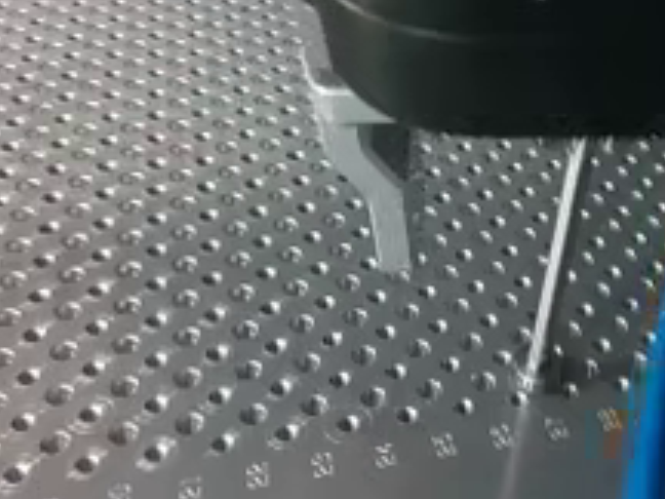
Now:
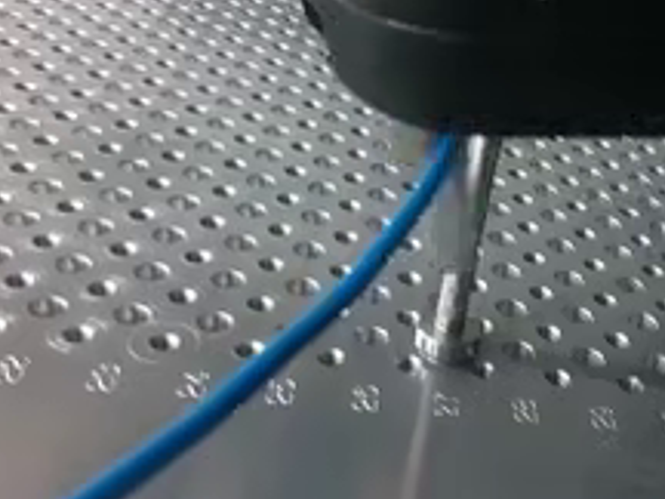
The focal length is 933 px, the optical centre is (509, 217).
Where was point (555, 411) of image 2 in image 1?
[628, 414]
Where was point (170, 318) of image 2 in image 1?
[340, 402]
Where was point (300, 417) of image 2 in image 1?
[465, 462]
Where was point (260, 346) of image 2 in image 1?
[412, 410]
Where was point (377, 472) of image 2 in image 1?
[533, 495]
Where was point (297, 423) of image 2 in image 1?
[465, 467]
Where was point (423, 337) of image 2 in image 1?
[520, 373]
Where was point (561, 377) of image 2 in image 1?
[622, 383]
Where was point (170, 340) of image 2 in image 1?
[349, 421]
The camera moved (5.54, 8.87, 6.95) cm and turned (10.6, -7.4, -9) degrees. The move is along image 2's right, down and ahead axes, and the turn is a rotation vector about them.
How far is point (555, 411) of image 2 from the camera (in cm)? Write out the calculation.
Same point in image 1: (628, 414)
Lens distortion: small
Without the rotation = (628, 414) rotated by (-10.6, 7.4, 9) degrees = (715, 639)
Shift in y = 639 - 411 = 228 px
Pixels from centre = 639 - 217 = 422 px
Depth = (focal length * move down - pixels from centre * move ahead) / shift = (933 * 8.87 - 422 * 6.95) / 228 = (8275.71 - 2932.9) / 228 = 5342.81 / 228 = 23.4 cm
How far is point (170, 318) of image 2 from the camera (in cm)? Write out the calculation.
Same point in image 1: (340, 402)
Lens distortion: small
Without the rotation = (340, 402) rotated by (-10.6, 7.4, 9) degrees = (415, 564)
Shift in y = 564 - 318 = 246 px
Pixels from centre = 564 - 217 = 347 px
Depth = (focal length * move down - pixels from centre * move ahead) / shift = (933 * 8.87 - 347 * 6.95) / 246 = (8275.71 - 2411.65) / 246 = 5864.06 / 246 = 23.8 cm
